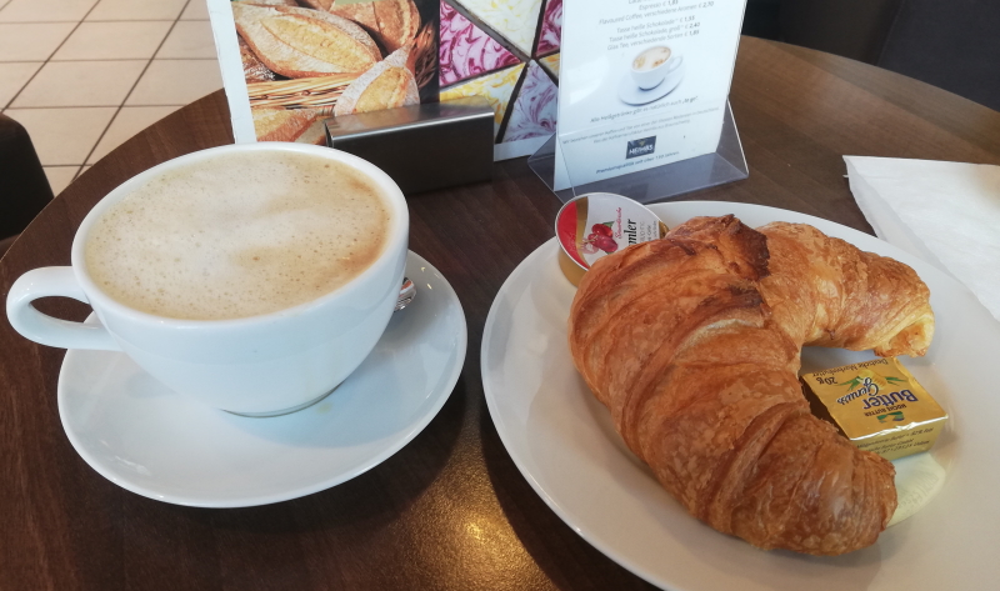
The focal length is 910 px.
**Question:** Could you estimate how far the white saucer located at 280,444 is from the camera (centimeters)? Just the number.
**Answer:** 31.1

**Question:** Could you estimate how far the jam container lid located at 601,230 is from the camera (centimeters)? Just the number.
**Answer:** 40.9

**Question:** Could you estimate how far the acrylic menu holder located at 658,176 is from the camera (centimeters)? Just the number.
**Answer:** 47.8

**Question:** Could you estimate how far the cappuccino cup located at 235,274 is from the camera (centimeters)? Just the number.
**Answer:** 29.6

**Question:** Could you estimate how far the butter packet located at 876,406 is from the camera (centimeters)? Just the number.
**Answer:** 32.8

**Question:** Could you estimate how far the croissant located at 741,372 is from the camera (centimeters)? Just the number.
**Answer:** 30.9

